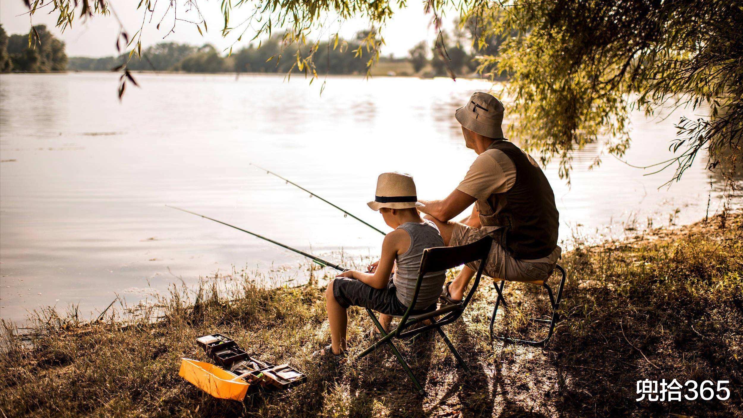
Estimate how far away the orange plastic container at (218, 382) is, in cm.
309.2
